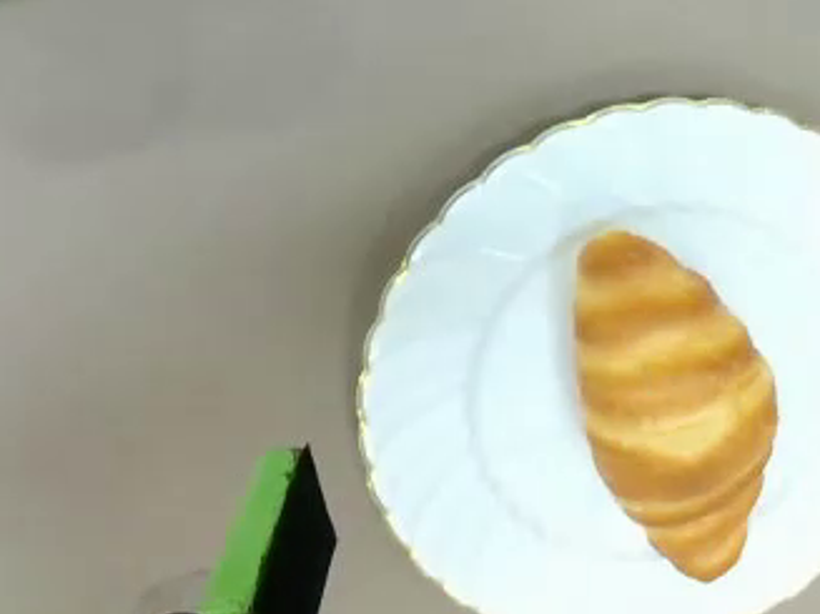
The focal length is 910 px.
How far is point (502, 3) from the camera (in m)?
0.30
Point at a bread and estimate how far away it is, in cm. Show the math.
Pixel: (675, 384)
Edges: (584, 414), (774, 393)
Size in the image = sqrt((774 - 584)**2 + (414 - 393)**2) = 191 px
Physical size ~ 6.6 cm
Depth = focal length * physical size / size in the image = 910 * 6.6 / 191 = 31.4 cm
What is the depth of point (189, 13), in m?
0.29
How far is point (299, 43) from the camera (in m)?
0.29
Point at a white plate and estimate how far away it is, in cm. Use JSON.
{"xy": [482, 472], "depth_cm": 32.7}
